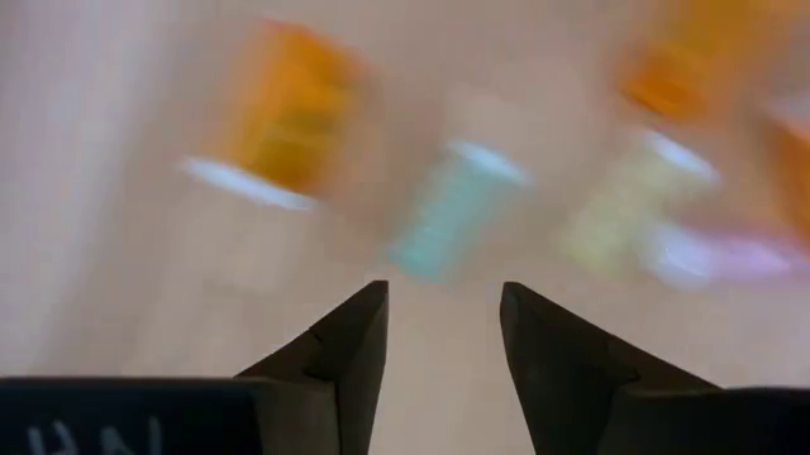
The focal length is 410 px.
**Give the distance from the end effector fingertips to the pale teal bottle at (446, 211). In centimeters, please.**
approx 8.8 cm

